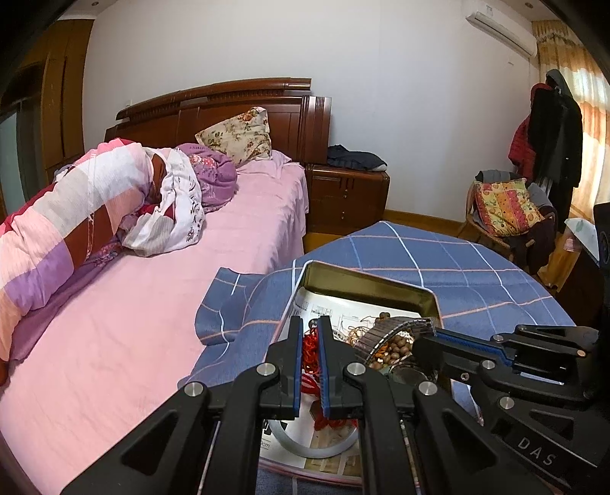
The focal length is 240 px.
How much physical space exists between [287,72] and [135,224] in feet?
4.92

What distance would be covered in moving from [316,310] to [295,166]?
49.20 inches

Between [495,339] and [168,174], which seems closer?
[495,339]

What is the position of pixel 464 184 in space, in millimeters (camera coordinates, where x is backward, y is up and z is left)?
(-1661, 692, -1390)

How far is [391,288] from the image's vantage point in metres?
0.25

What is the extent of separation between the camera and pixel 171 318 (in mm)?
402

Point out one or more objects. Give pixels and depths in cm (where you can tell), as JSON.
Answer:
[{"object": "white bangle", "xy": [304, 450]}, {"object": "blue checked tablecloth", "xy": [476, 274], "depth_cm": 32.6}, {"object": "open metal tin", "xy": [365, 275], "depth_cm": 24.5}, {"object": "metal stretch watch band", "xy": [385, 332]}]

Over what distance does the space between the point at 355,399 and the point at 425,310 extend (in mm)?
211

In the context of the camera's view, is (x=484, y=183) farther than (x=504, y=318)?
Yes

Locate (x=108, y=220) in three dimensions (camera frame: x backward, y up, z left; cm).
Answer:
(-45.3, 11.4, 53.2)

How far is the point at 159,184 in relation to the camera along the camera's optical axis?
0.64m

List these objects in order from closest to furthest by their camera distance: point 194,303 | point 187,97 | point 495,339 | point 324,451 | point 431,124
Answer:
point 495,339, point 324,451, point 194,303, point 187,97, point 431,124

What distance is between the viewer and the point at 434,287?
29.9cm

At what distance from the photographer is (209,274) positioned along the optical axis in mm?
523

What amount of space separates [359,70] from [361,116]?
1.247 ft

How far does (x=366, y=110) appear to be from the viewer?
142.5 cm

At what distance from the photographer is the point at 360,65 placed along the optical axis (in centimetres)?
121.6

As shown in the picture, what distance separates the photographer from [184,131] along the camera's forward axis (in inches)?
52.57
